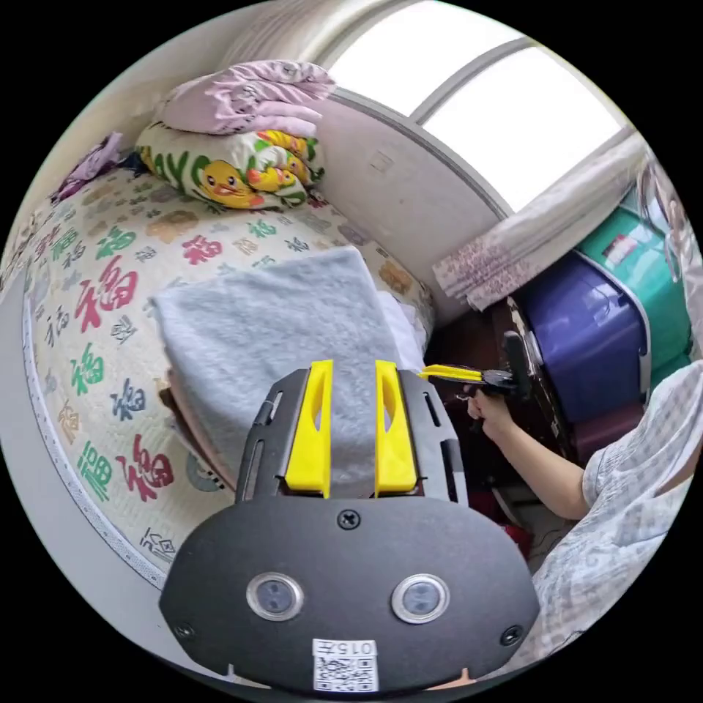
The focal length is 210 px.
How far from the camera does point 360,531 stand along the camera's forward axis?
0.042 metres

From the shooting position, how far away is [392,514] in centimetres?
4.6

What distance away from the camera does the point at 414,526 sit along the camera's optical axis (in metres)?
0.043

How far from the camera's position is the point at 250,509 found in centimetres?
4.5

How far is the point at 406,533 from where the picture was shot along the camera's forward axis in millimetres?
41

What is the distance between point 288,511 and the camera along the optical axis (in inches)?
1.82

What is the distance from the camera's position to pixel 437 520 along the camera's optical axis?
4.3 cm

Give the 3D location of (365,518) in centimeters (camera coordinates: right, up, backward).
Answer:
(0.3, -4.3, -4.5)

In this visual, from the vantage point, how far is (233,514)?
43mm

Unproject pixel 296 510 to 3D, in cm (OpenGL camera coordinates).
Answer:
(-1.6, -4.2, -4.7)

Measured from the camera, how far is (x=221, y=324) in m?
0.201
